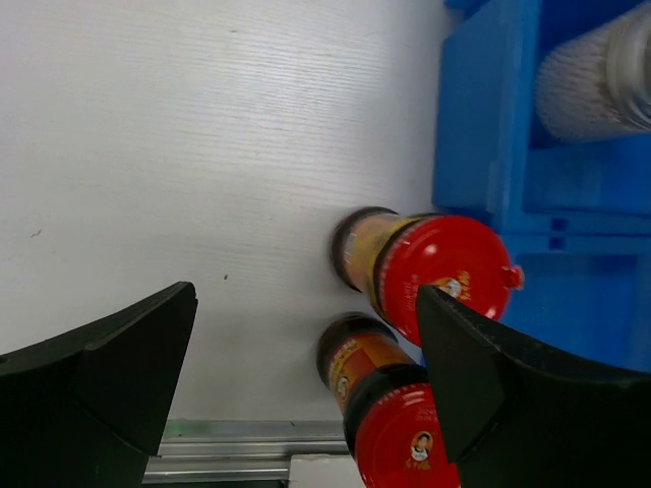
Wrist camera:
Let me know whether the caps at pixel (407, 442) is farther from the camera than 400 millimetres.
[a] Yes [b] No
[b]
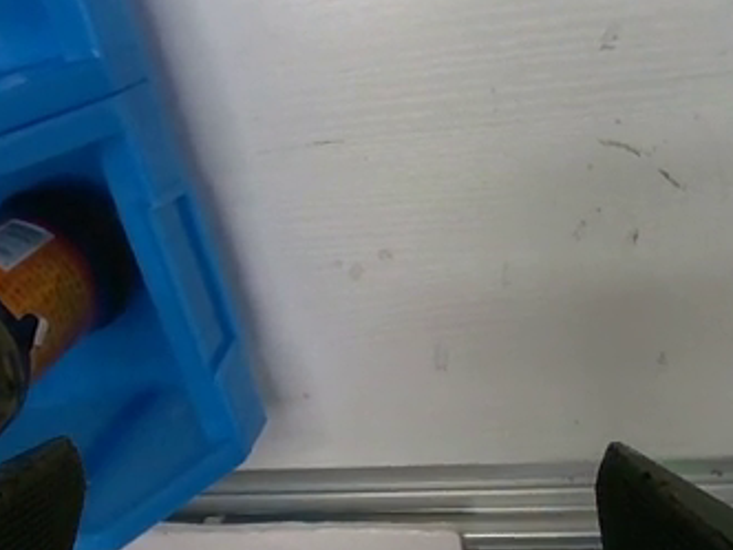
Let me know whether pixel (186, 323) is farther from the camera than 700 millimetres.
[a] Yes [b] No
[b]
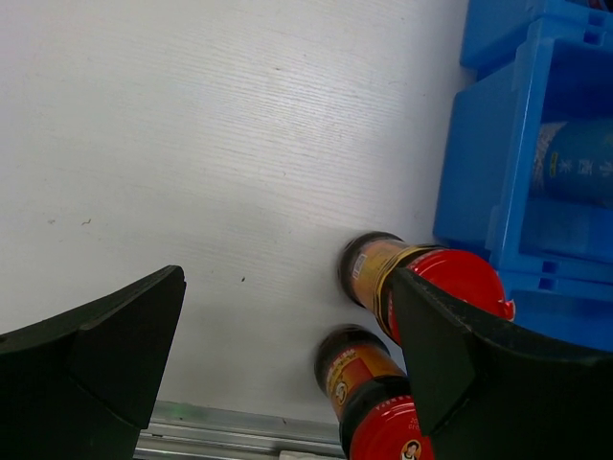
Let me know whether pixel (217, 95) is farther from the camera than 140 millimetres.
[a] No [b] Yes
[b]
